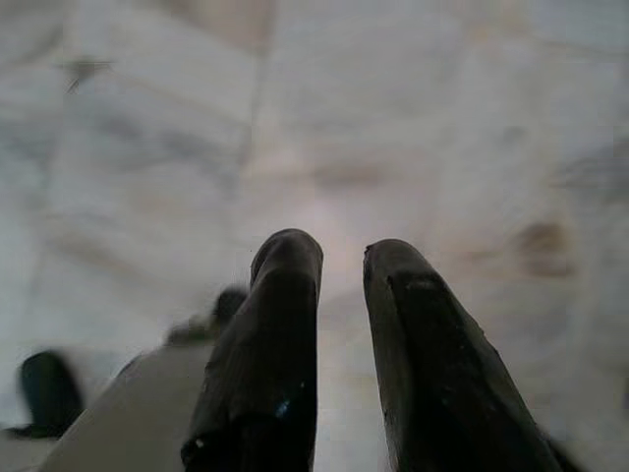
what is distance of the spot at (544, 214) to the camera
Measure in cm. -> 80.0 centimetres
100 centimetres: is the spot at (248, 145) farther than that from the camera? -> no
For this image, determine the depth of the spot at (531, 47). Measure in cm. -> 80.9 centimetres
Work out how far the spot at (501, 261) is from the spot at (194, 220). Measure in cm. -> 59.2 centimetres
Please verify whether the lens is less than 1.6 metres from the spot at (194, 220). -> yes
